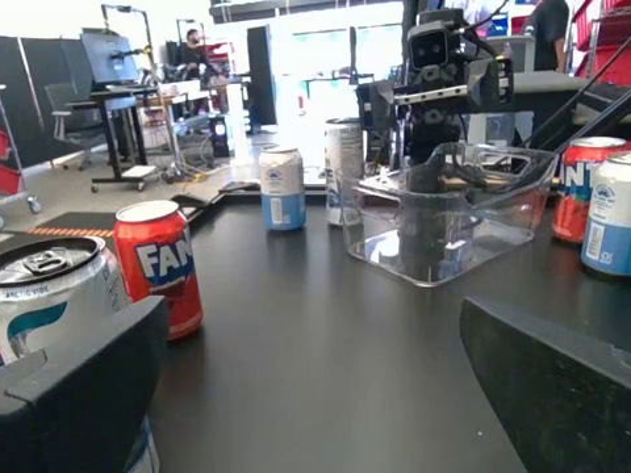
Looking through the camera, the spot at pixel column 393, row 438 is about 1 foot away.
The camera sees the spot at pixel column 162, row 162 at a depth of 16 feet.
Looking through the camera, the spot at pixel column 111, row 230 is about 10 feet away.
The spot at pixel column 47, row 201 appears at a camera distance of 12 feet.
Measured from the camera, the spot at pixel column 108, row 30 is 13 feet away.
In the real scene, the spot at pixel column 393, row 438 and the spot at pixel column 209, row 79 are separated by 17 feet, point to point.
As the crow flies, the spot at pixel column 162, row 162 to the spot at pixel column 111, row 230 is 6 feet.
